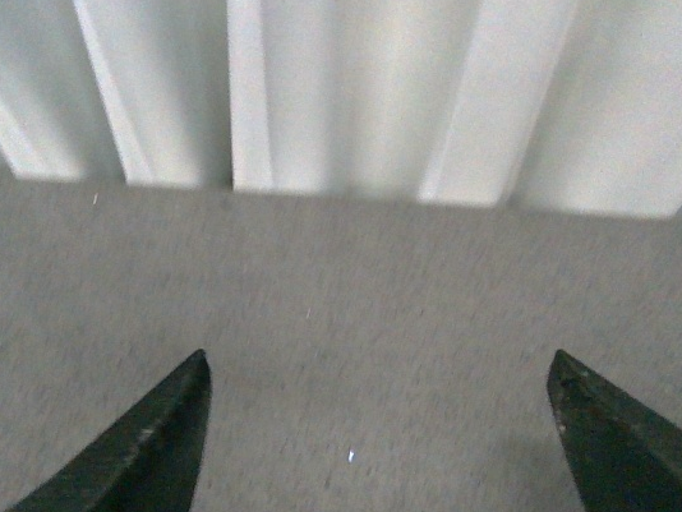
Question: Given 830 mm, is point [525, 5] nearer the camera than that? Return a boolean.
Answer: True

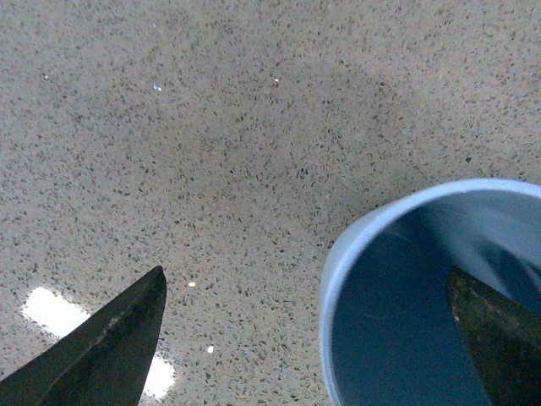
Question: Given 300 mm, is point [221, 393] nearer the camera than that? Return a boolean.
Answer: True

